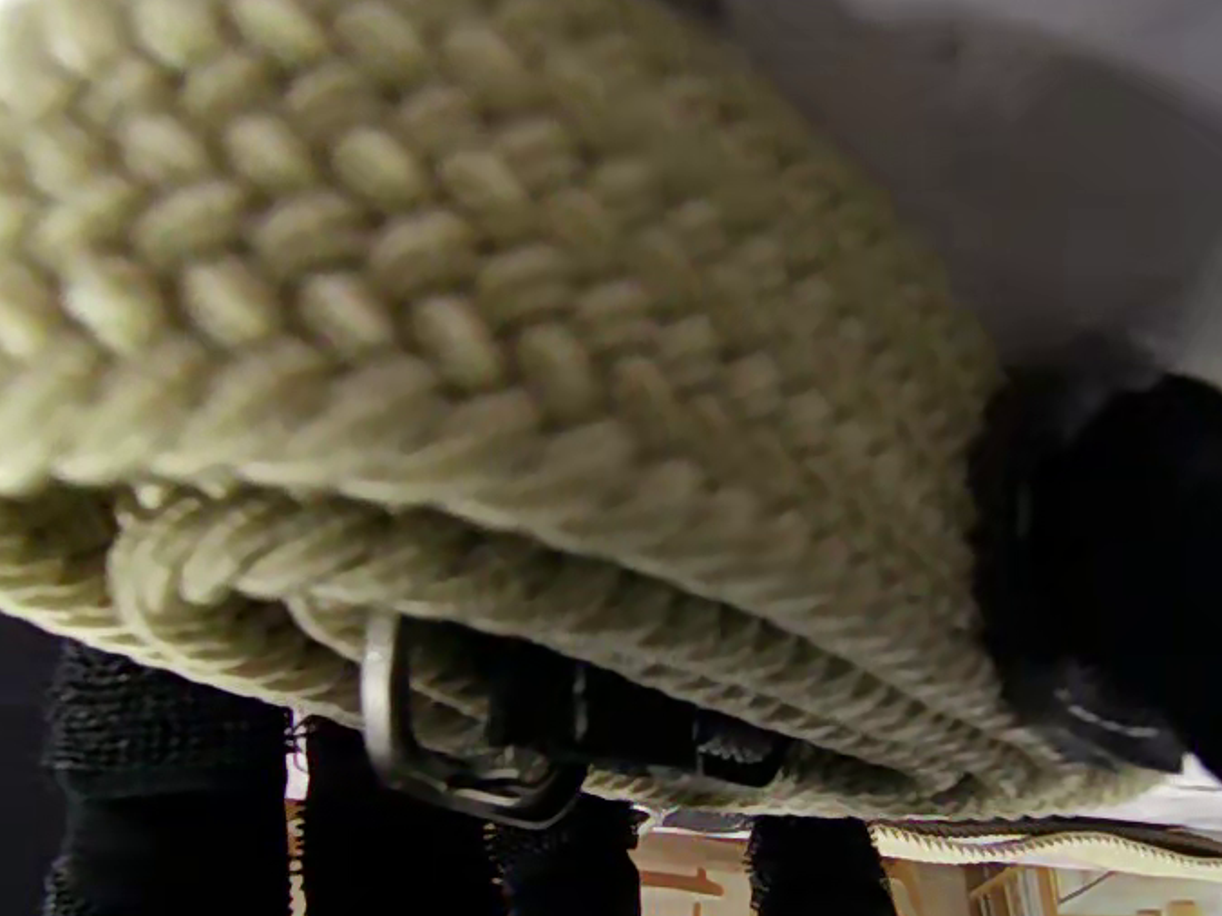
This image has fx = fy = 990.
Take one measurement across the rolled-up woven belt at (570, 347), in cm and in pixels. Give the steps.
True size ~ 3.6 cm
Opposite edges: (493, 633), (662, 8)
Size in pixels = sqrt((662 - 493)**2 + (633 - 8)**2) = 647 px
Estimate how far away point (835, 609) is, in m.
0.062
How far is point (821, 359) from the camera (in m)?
0.060
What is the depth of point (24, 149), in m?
0.050
